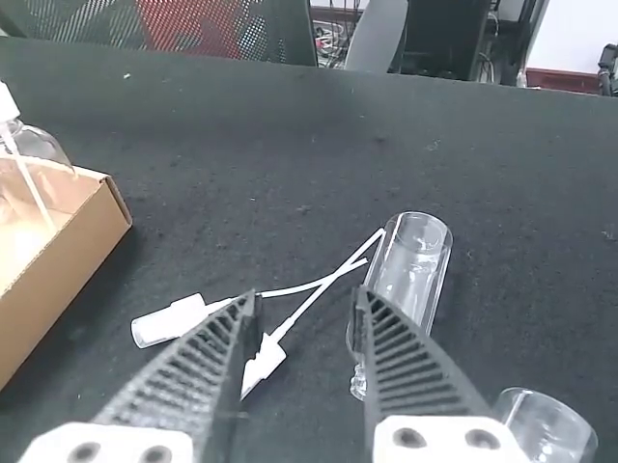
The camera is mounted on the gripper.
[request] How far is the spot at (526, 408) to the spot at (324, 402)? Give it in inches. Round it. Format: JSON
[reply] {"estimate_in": 4}
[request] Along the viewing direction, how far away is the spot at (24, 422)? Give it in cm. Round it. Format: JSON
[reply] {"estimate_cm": 26}
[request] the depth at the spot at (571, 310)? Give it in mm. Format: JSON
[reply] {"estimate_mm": 268}
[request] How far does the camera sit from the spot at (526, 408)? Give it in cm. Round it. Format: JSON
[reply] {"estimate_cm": 19}
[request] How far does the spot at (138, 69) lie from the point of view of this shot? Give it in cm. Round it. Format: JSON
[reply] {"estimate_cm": 49}
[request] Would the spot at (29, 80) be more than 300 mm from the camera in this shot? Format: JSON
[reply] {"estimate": true}
